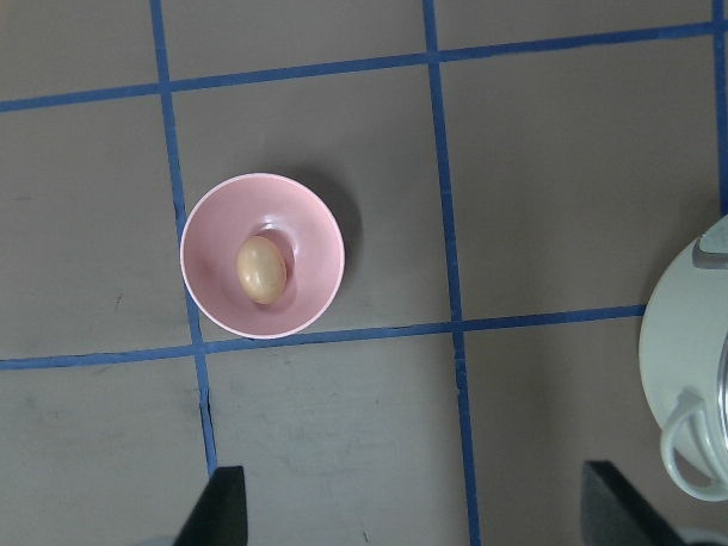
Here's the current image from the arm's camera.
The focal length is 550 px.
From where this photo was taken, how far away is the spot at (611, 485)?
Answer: Somewhere near 12.9 cm.
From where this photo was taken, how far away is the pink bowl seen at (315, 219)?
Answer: Somewhere near 47.3 cm.
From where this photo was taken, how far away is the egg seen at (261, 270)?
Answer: Somewhere near 47.2 cm.
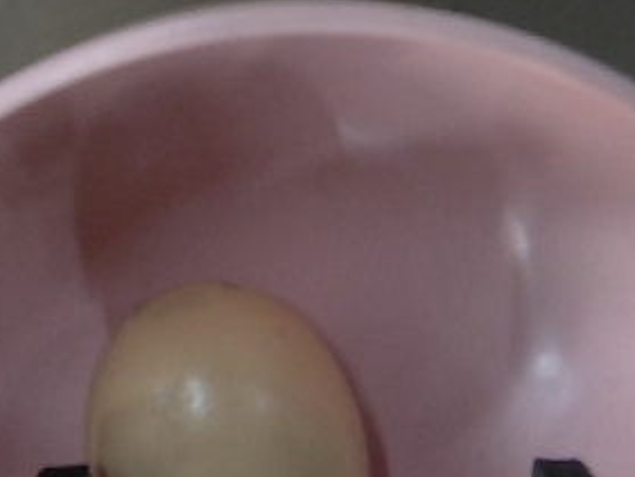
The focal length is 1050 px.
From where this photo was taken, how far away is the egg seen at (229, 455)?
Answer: Somewhere near 15.2 cm.
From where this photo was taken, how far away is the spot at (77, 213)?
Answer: Somewhere near 15.8 cm.
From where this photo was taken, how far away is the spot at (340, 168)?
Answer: Somewhere near 16.3 cm.
